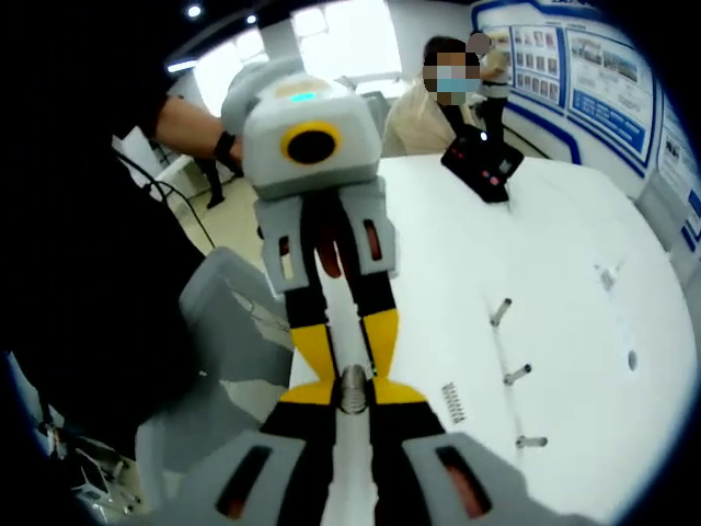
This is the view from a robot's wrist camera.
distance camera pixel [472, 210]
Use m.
0.426m
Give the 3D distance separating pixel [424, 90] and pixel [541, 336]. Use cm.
76.8cm
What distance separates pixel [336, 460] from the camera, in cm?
20.7cm
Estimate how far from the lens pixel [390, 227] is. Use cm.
13.4cm
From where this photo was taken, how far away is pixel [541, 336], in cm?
24.2cm
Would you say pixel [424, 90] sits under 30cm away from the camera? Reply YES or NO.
NO
